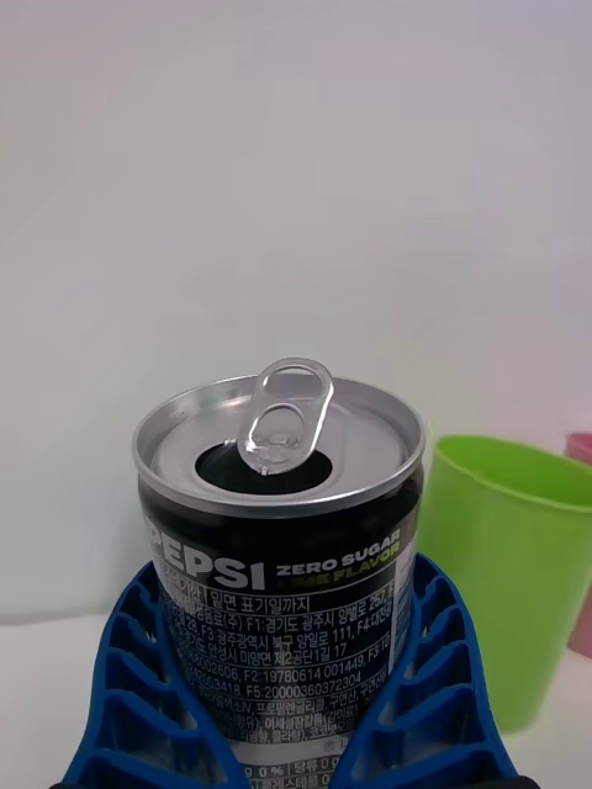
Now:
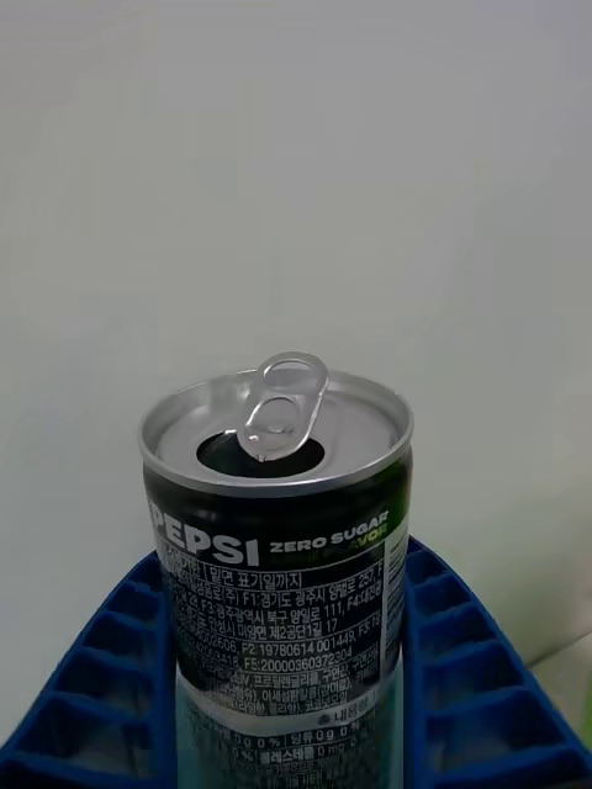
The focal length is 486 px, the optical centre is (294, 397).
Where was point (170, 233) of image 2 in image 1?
[267, 219]
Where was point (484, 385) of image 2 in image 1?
[396, 340]
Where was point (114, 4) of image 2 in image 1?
[271, 131]
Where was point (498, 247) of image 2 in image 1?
[411, 269]
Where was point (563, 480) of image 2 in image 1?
[437, 419]
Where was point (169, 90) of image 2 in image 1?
[282, 164]
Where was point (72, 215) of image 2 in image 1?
[232, 201]
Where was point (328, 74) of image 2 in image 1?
[346, 173]
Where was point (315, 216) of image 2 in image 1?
[328, 229]
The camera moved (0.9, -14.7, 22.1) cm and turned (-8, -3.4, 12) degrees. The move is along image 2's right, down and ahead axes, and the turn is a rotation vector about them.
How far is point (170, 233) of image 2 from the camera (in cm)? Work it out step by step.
In image 1: (267, 219)
Lens distortion: small
With the camera's turn undone = (267, 219) rotated by (8, 3.4, -12) degrees = (249, 146)
Parallax in y = 146 - 233 = -87 px
Pixels from centre = 146 - 397 = -251 px
Depth = (focal length * move down - pixels from centre * move ahead) / parallax = (486 * (-14.7) - (-251) * 22.1) / (-87) = (-7144.2 - (-5547.1)) / (-87) = -1597.1 / (-87) = 18.4 cm
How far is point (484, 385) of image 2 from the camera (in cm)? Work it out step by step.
In image 1: (396, 340)
Lens distortion: small
With the camera's turn undone = (396, 340) rotated by (8, 3.4, -12) degrees = (408, 245)
Parallax in y = 245 - 385 = -140 px
Pixels from centre = 245 - 397 = -152 px
Depth = (focal length * move down - pixels from centre * move ahead) / parallax = (486 * (-14.7) - (-152) * 22.1) / (-140) = (-7144.2 - (-3359.2)) / (-140) = -3785 / (-140) = 27.0 cm
